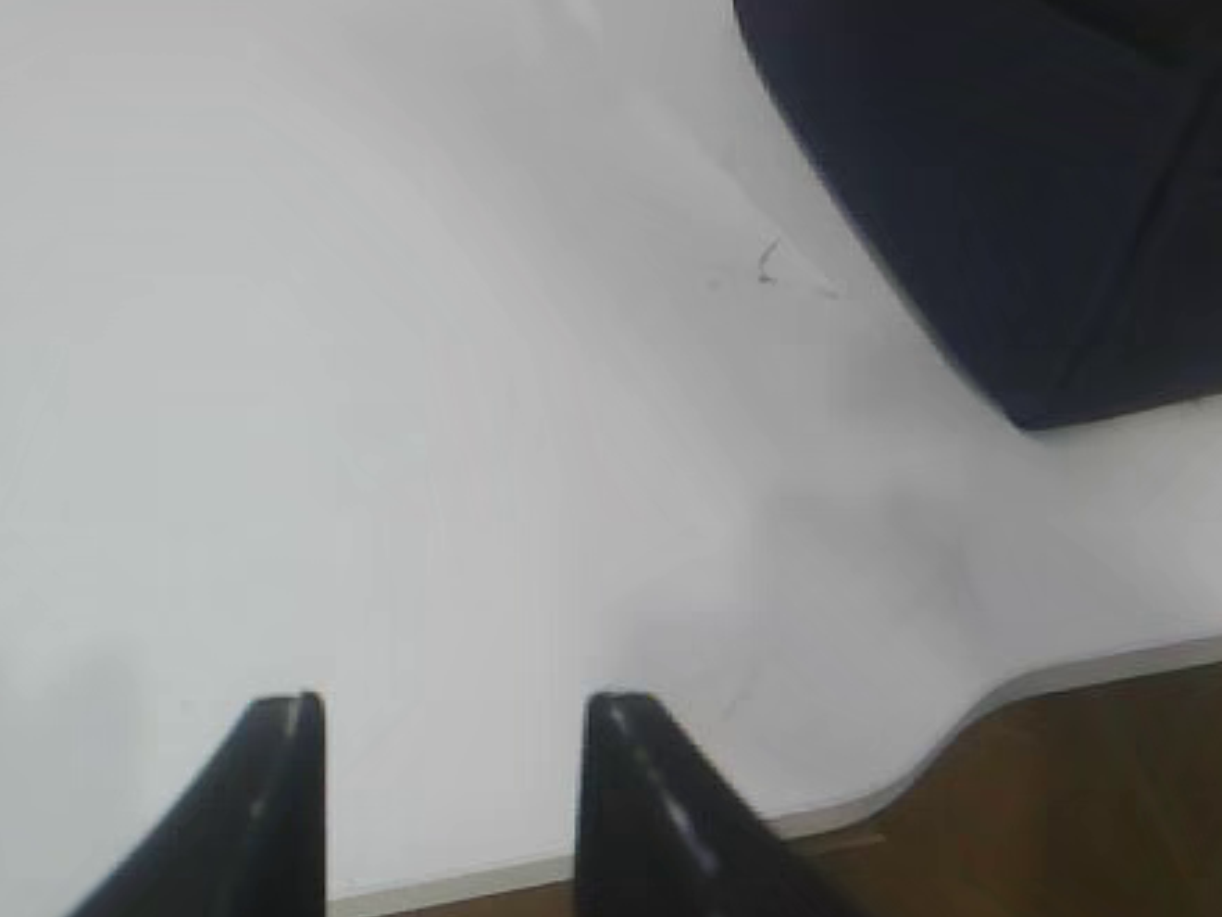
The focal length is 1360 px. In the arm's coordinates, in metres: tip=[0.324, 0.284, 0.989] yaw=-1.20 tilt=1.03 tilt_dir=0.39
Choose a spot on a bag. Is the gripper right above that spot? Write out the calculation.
Bag: at (1026, 26)
Where the gripper would land: below the picture
Error right in the picture ≈ 0.135 m
Error up in the picture ≈ 0.231 m
Picture right, in the arm's axes = (cos(yaw), sin(yaw)) = (cos(-1.20), sin(-1.20)) = (0.362, -0.932)
Picture up, in the arm's axes = (-sin(yaw), cos(yaw)) = (0.932, 0.362)
Move = error right × picture right + error up × picture up = 0.135 × (0.362, -0.932) + 0.231 × (0.932, 0.362) = (0.264, -0.042) m
Target = tip + move = (0.324, 0.284) + (0.264, -0.042) = (0.588, 0.242) m
Length of the move = √(0.264² + (-0.042)²) = 0.267 m
Lined up (within 0.02 m)? 0.267 ≥ 0.02, so no
